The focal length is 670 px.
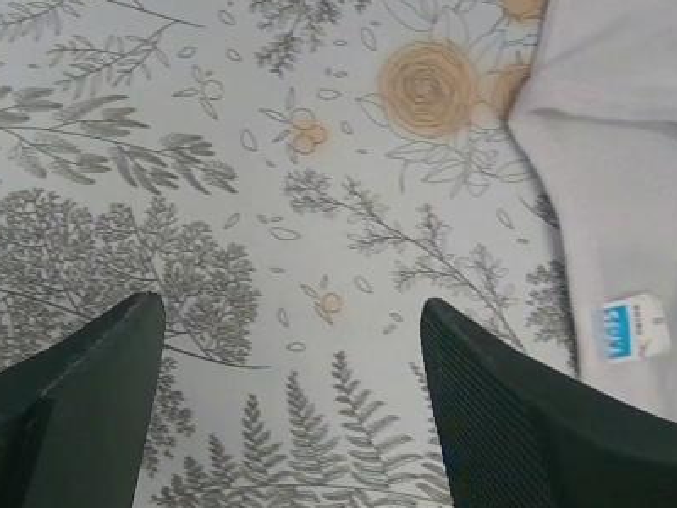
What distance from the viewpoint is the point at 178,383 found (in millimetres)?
248

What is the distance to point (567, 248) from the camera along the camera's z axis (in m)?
0.27

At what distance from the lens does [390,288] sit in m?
0.26

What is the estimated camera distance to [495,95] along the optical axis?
268mm

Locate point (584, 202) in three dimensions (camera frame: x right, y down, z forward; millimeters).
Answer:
(98, -21, 271)

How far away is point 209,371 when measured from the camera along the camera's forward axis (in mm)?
250

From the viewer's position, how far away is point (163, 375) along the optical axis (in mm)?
248

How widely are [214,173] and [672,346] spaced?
0.640ft

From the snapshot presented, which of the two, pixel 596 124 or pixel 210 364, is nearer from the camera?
pixel 210 364

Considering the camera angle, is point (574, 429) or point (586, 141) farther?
point (586, 141)

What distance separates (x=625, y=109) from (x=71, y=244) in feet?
0.74

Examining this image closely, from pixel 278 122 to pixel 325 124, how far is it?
0.061ft

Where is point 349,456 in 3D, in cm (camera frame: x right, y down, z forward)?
(0.4, 7.7, 25.6)

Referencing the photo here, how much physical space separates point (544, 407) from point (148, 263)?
19.0 centimetres

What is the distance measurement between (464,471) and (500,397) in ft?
0.09

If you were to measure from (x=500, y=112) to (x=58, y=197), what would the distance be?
0.18 m

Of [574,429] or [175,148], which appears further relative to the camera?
[175,148]

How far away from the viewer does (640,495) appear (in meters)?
0.06

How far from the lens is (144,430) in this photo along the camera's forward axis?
0.13 meters

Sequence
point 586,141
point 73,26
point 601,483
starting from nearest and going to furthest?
1. point 601,483
2. point 73,26
3. point 586,141

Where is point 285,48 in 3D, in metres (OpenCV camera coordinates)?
(-0.021, -0.081, 0.257)

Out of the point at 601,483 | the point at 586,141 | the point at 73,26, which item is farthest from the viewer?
the point at 586,141

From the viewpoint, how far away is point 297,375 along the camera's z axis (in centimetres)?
25.4
